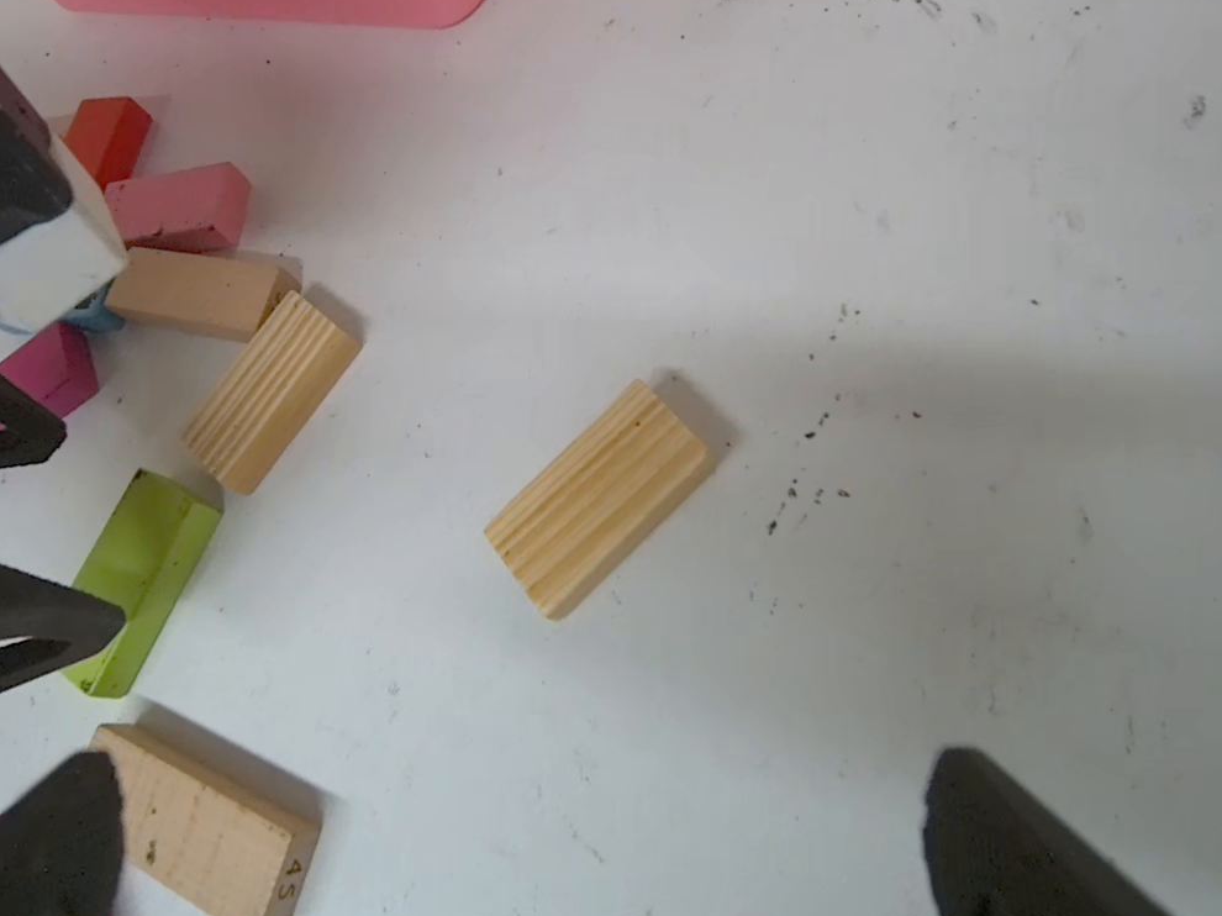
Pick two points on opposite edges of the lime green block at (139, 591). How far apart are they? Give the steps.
True size ≈ 3.4 cm
Edge pixels: (84, 562), (173, 610)
Size in the image = √((173 - 84)² + (610 - 562)²) = 101 px
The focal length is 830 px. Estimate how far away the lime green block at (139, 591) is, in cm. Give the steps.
Depth = focal length · true size / size in the image = 830 · 3.4 / 101 = 27.9 cm
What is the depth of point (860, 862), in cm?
18.8
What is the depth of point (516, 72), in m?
0.32
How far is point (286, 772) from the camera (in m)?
0.24
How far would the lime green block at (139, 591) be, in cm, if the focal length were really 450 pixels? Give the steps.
Depth = focal length · true size / size in the image = 450 · 3.4 / 101 = 15.1 cm
